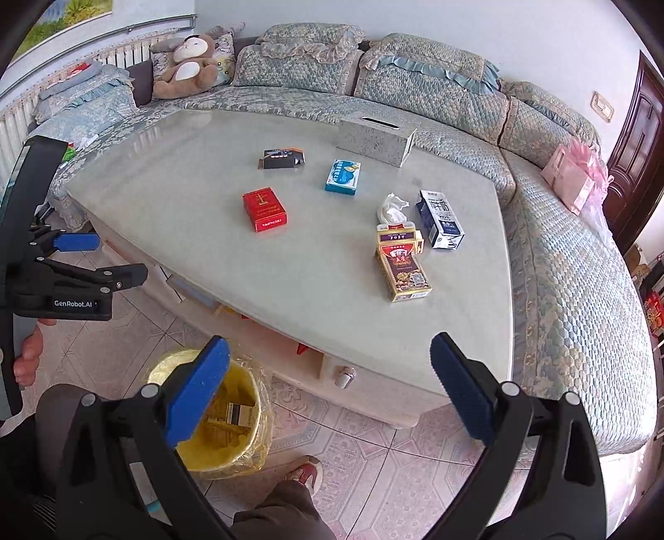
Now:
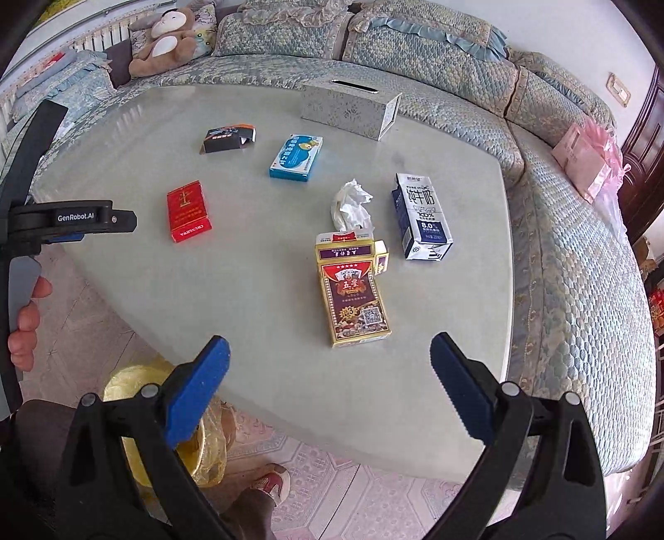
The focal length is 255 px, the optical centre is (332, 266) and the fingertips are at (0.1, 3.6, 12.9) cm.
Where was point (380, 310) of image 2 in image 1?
[423, 275]
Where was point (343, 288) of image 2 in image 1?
[396, 261]
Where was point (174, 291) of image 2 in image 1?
[261, 266]
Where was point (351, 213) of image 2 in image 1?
[393, 215]
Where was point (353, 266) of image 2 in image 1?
[402, 246]
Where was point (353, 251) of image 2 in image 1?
[402, 235]
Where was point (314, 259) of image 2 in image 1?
[375, 242]
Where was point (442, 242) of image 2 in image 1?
[457, 234]
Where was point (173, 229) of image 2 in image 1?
[256, 221]
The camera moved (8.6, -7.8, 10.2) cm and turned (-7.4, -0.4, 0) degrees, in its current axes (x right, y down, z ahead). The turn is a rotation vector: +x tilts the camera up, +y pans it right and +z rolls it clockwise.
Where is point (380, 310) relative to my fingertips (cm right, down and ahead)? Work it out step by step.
Match in image 1: (423, 275)
Lens distortion: small
Without the rotation = (423, 275) rotated by (7.4, 0.4, 0) degrees = (425, 242)
Shift in y = 242 - 310 = -68 px
Pixels from centre = 242 - 266 = -24 px
Depth = (focal length * move down - pixels from centre * move ahead) / shift = (255 * (-7.8) - (-24) * 10.2) / (-68) = (-1989 - (-244.8)) / (-68) = -1744.2 / (-68) = 25.7 cm
Right of the camera = (x - centre x) * depth / focal length = (380 - 332) * 25.7 / 255 = 4.8 cm
Down from the camera = (y - centre y) * depth / focal length = (310 - 266) * 25.7 / 255 = 4.4 cm
Offset = (right, down, depth) - fingertips = (4.8, 4.4, 25.7) - (0.1, 3.6, 12.9) = (4.7, 0.8, 12.8) cm
Between the fingers? no
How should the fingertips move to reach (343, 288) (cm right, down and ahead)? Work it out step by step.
Match in image 1: (396, 261)
Lens distortion: small
Without the rotation = (396, 261) rotated by (7.4, 0.4, 0) degrees = (399, 228)
Shift in y = 228 - 288 = -60 px
Pixels from centre = 228 - 266 = -38 px
Depth = (focal length * move down - pixels from centre * move ahead) / shift = (255 * (-7.8) - (-38) * 10.2) / (-60) = (-1989 - (-387.6)) / (-60) = -1601.4 / (-60) = 26.7 cm
Right of the camera = (x - centre x) * depth / focal length = (343 - 332) * 26.7 / 255 = 1.2 cm
Down from the camera = (y - centre y) * depth / focal length = (288 - 266) * 26.7 / 255 = 2.3 cm
Offset = (right, down, depth) - fingertips = (1.2, 2.3, 26.7) - (0.1, 3.6, 12.9) = (1.1, -1.3, 13.8) cm
Between the fingers? no
